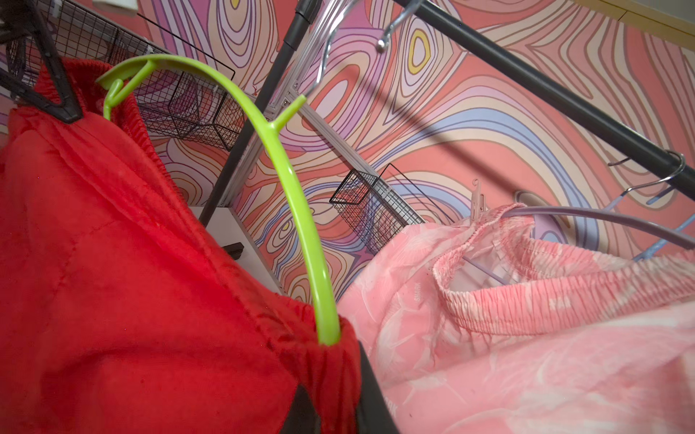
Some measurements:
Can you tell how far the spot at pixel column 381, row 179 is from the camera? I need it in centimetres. About 63.4 centimetres.
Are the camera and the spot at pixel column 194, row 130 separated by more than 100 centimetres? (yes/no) No.
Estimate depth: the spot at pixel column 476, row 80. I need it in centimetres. About 56.2 centimetres.
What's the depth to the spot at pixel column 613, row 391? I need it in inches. About 5.6 inches.
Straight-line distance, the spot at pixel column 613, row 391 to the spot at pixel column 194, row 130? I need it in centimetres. About 86.2 centimetres.
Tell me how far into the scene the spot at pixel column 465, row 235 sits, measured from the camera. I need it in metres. About 0.385 metres.
